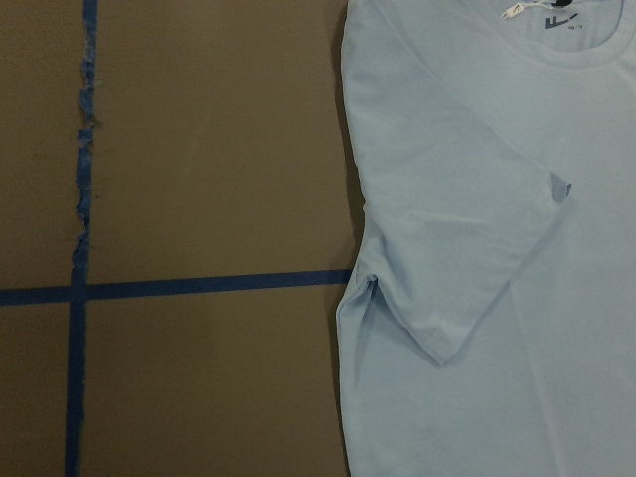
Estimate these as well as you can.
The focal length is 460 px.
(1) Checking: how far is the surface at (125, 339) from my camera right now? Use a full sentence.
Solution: The surface at (125, 339) sits 28.1 centimetres from the camera.
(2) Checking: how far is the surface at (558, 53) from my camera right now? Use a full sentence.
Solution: The surface at (558, 53) sits 41.3 centimetres from the camera.
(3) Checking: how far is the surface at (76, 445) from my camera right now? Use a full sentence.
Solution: The surface at (76, 445) sits 26.1 centimetres from the camera.
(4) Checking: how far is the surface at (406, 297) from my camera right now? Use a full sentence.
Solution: The surface at (406, 297) sits 30.9 centimetres from the camera.
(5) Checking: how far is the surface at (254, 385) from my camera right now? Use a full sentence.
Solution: The surface at (254, 385) sits 28.7 centimetres from the camera.
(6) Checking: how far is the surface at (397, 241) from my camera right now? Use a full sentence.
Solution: The surface at (397, 241) sits 32.4 centimetres from the camera.
